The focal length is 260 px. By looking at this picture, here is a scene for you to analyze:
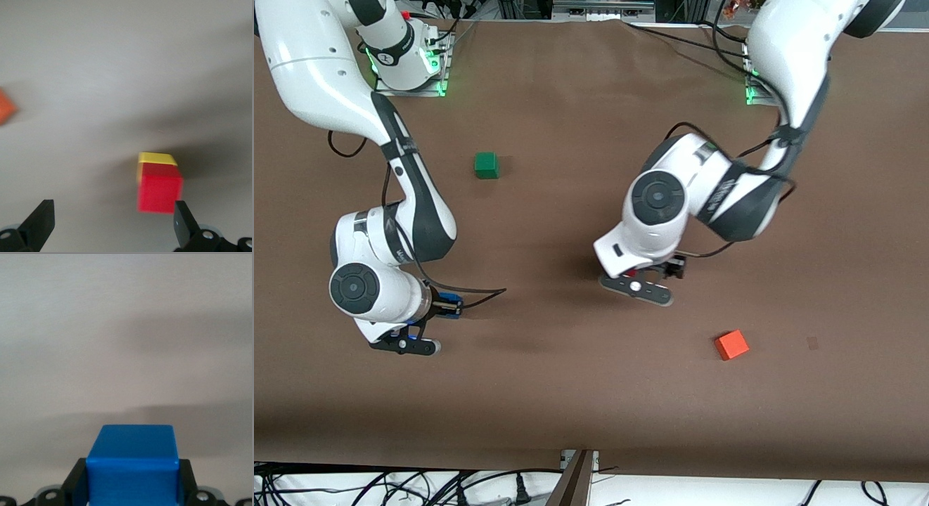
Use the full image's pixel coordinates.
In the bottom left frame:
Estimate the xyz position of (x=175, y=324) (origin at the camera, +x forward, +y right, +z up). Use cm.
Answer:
(21.0, 4.0, 4.5)

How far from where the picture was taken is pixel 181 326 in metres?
0.209

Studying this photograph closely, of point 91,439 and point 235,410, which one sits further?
point 91,439

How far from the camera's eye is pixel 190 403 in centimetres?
22.6

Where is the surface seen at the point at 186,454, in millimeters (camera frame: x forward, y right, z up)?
(239, 56, -69)

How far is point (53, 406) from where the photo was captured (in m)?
0.239

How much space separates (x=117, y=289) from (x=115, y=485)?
0.143 meters

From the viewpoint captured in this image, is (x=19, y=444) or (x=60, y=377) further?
(x=19, y=444)

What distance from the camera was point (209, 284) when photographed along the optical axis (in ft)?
0.653

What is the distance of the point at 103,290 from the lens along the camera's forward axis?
209mm

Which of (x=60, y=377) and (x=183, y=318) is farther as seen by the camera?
(x=60, y=377)

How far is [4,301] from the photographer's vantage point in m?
0.218

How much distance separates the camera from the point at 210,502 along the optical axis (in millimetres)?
108

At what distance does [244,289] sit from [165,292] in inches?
2.45

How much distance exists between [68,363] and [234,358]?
0.457 feet

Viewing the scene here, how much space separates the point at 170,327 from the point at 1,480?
0.707ft

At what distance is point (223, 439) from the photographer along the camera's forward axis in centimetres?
23.2
